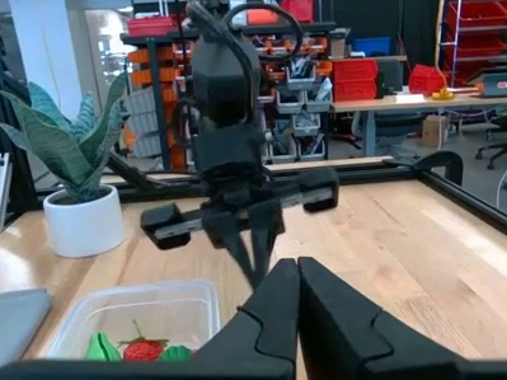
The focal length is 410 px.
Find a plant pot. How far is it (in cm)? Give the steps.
Location: (84, 225)
Edge pixels: (47, 227), (121, 216)
Apparent span = √((121 − 47)² + (227 − 216)²) = 75 px
Actual span ≈ 9.5 cm
Depth = focal length × actual span ÷ apparent span = 410 × 9.5 ÷ 75 = 51.9 cm
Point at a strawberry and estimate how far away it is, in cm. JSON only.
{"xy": [144, 350], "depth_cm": 33.3}
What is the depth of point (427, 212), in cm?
61.2
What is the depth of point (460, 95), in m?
2.339
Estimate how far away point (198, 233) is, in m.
0.597
